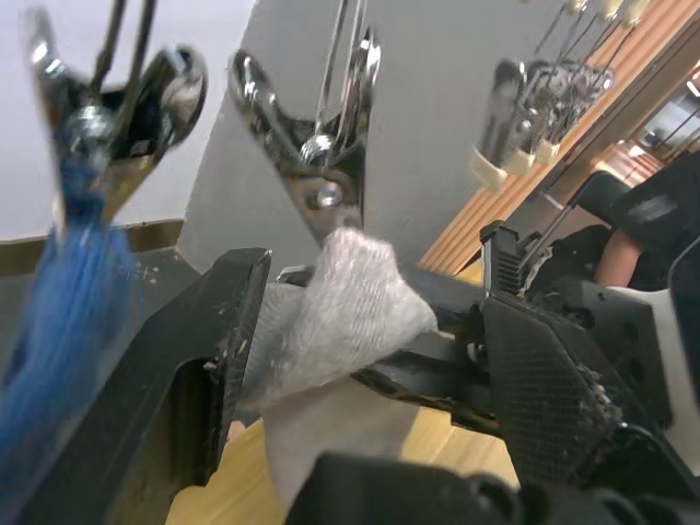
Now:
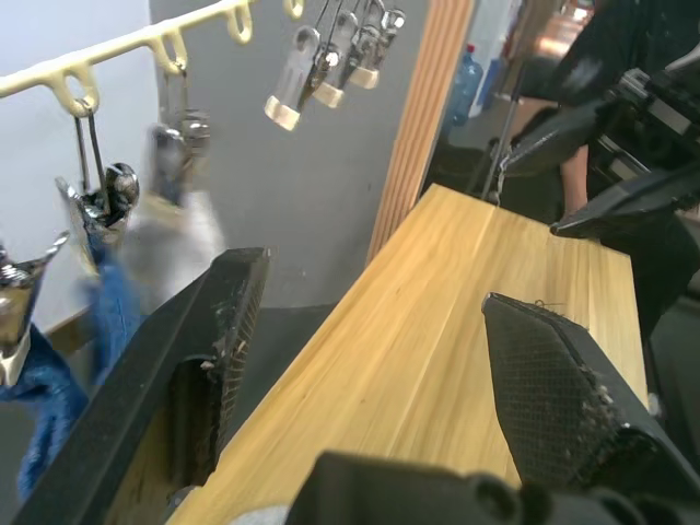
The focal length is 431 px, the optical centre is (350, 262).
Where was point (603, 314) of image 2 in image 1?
hidden
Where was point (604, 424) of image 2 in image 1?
on the gripper
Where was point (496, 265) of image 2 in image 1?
hidden
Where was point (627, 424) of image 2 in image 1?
on the gripper
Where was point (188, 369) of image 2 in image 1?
on the gripper
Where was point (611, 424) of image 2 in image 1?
on the gripper
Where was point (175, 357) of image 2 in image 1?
on the gripper
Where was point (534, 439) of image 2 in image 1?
on the gripper
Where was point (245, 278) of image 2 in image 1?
on the gripper
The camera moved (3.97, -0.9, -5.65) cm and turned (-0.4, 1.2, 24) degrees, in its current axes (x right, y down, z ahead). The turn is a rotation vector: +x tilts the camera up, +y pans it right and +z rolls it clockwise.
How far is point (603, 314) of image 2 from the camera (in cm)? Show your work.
Same point in image 1: hidden, so can't triangulate
Depth ≈ 41.9 cm
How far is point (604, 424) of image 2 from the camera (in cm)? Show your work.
Same point in image 1: it moves with the camera, so can't triangulate
Depth ≈ 6.2 cm
